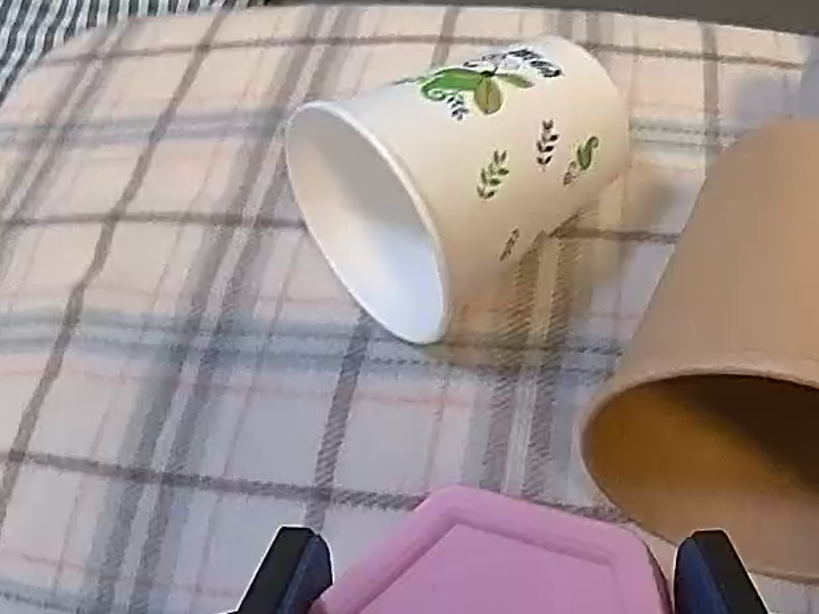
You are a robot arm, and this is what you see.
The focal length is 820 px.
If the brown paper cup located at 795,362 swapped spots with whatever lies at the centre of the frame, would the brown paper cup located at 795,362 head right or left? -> left
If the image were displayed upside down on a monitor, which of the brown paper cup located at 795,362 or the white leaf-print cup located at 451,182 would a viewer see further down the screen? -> the white leaf-print cup
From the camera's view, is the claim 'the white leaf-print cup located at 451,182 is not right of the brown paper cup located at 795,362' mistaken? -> no
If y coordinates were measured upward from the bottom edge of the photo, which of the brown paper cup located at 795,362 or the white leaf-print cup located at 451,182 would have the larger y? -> the white leaf-print cup
